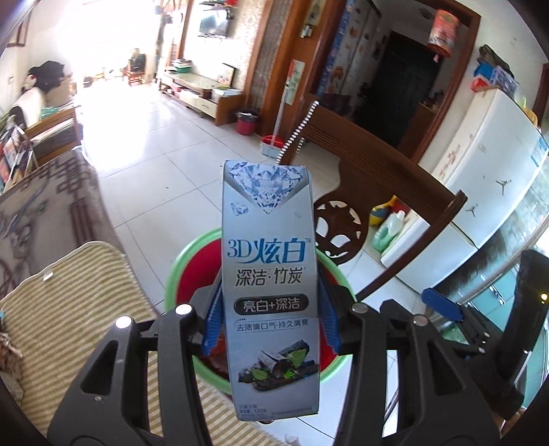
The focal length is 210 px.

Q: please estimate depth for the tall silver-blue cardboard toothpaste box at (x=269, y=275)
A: 94 mm
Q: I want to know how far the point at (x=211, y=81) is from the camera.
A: 2419 mm
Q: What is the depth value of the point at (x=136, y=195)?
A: 1295 mm
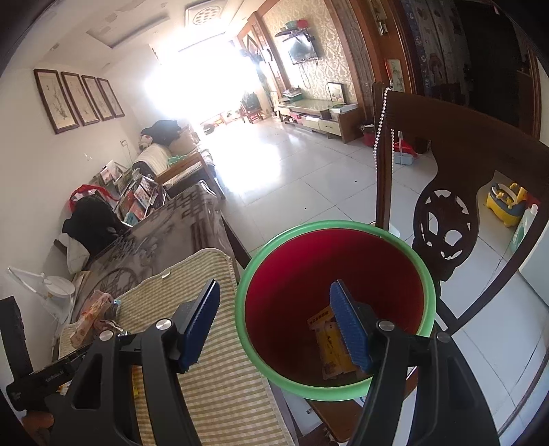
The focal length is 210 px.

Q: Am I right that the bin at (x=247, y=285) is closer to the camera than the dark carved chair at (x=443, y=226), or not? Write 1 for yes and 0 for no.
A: 1
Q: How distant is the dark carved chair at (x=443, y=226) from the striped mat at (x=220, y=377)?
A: 489 mm
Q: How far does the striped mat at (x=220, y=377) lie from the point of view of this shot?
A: 236 mm
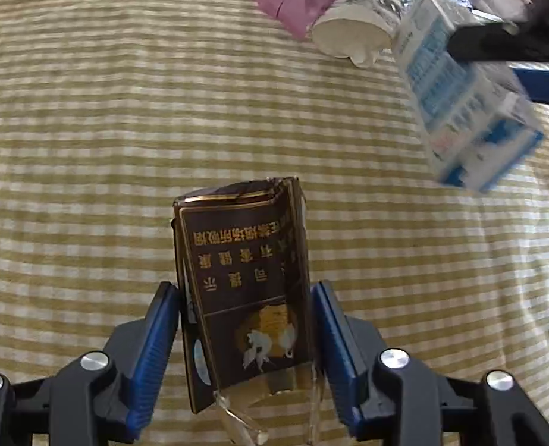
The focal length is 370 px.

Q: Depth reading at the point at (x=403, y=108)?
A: 223 mm
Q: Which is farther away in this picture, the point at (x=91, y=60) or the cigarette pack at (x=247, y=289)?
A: the point at (x=91, y=60)
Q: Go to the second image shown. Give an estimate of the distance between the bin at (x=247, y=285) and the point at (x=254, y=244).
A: 1287 mm
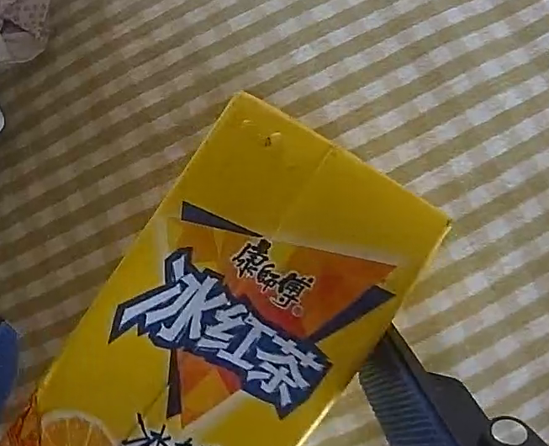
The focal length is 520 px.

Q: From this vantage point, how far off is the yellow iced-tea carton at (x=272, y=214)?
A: 107 mm
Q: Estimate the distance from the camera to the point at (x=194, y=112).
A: 152 mm
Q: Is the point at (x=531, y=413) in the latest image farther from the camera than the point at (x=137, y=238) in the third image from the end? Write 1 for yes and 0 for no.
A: 0
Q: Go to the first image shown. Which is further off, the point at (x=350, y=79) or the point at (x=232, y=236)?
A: the point at (x=350, y=79)
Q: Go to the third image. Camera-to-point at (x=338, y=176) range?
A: 192 mm
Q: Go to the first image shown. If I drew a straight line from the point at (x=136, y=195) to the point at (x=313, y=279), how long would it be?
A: 1574 mm
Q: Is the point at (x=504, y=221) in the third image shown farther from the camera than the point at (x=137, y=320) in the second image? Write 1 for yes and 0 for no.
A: 0
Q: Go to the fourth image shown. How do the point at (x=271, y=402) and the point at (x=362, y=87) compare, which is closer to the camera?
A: the point at (x=271, y=402)
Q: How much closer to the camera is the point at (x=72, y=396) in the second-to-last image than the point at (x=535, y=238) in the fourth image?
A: 71 mm
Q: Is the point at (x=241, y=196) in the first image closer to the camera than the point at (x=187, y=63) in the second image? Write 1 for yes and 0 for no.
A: 1
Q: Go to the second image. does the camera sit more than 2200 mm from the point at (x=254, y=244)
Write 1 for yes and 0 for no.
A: 0
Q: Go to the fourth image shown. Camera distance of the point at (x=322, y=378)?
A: 102 mm
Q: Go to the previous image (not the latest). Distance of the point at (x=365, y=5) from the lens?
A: 186 mm
